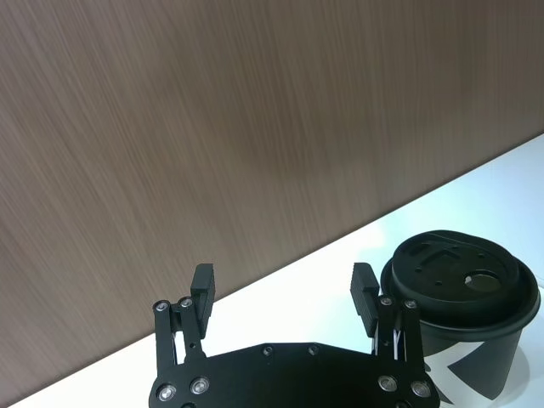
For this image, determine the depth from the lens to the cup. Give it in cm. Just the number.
18.7

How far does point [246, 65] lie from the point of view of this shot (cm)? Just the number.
35.2

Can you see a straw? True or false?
false

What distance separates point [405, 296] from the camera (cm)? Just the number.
20.4

